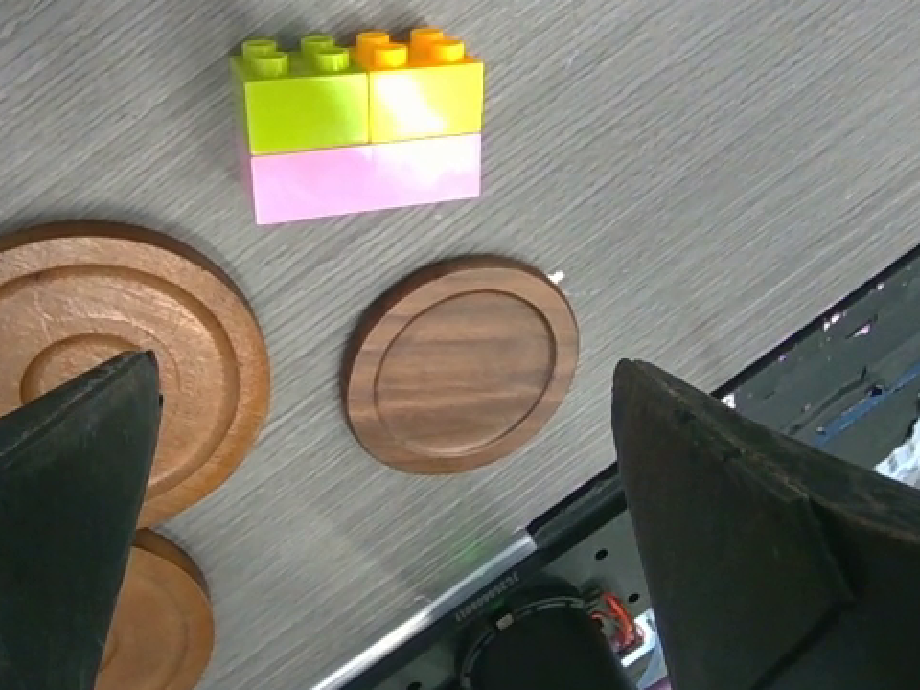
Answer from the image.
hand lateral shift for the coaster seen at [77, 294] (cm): 8.9 left
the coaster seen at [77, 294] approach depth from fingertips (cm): 6.6
